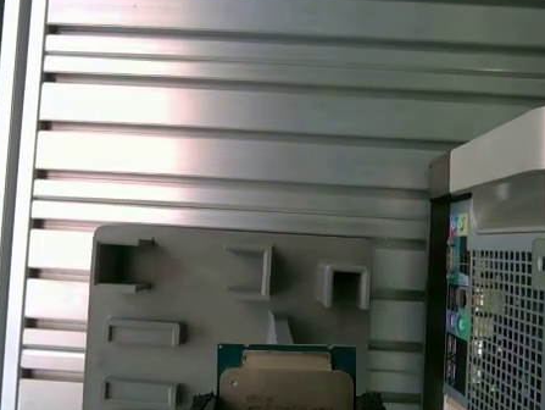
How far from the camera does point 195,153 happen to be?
0.386 m

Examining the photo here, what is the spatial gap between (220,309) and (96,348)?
100mm

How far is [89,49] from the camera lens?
1.291 feet

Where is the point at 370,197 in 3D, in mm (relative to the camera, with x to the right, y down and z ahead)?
(77, -6, 385)

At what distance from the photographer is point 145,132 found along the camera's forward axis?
387 mm

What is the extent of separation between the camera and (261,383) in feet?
0.495

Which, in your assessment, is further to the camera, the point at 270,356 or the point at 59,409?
the point at 59,409

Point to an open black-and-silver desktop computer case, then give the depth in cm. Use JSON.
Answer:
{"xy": [533, 328], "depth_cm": 24.5}

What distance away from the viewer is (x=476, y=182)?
288mm

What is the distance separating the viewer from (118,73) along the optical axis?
1.285 ft

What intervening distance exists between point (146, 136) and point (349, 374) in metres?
0.288

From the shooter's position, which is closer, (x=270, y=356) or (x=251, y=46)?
(x=270, y=356)

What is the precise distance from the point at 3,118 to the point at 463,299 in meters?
0.378

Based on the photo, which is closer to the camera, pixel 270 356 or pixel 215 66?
pixel 270 356

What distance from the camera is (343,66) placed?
15.44 inches

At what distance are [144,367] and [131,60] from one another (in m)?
0.245

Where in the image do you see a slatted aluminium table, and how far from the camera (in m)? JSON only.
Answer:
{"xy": [295, 84], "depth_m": 0.391}

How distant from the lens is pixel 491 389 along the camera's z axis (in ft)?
0.929

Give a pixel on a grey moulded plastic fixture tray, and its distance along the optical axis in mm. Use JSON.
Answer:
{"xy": [174, 292], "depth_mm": 371}

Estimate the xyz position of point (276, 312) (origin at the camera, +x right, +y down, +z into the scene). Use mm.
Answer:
(3, 83, 370)
